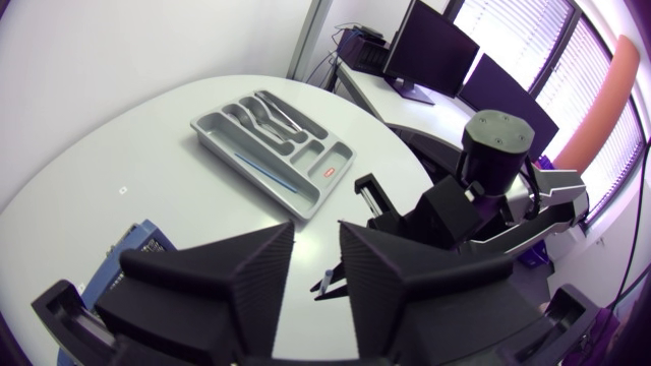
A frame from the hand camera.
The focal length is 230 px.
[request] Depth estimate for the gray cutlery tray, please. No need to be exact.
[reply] 561 mm
